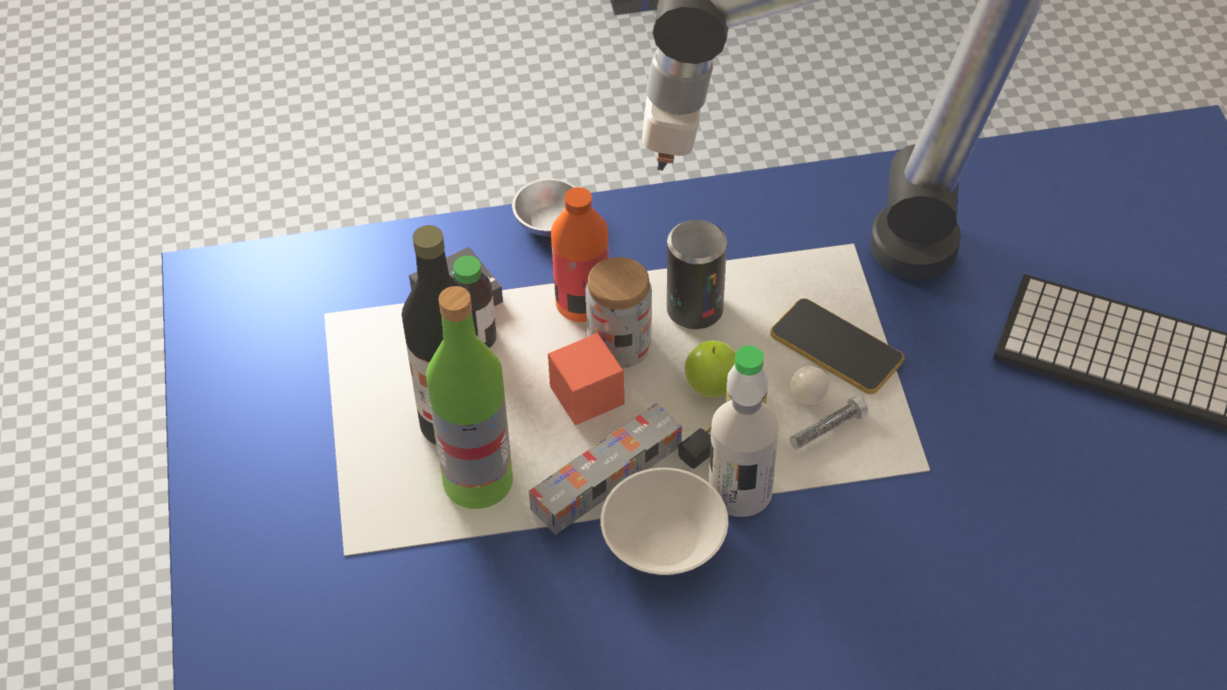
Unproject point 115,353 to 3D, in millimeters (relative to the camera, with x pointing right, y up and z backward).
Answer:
(-820, -14, -2934)

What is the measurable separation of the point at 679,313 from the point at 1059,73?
1.572 m

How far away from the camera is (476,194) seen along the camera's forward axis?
3150 millimetres

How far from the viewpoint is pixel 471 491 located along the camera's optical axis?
187.4cm

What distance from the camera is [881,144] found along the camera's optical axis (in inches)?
126.53

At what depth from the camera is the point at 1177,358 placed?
78.52 inches

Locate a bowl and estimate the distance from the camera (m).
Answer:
(664, 521), 1.880 m

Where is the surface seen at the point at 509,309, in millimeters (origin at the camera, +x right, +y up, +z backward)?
(-121, 41, -2073)

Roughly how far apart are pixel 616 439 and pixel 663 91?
1.268 feet

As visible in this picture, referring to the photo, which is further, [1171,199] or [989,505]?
[1171,199]

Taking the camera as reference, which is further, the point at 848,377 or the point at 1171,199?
the point at 1171,199

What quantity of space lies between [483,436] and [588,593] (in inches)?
7.74

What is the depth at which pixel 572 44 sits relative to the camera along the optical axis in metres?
3.396

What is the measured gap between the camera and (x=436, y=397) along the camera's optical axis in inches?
69.46

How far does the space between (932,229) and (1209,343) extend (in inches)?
13.16

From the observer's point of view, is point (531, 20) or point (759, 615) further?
point (531, 20)

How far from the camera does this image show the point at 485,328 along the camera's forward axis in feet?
6.587

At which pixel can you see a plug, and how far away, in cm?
(696, 447), 191.2 cm

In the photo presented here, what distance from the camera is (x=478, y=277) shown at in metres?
1.956
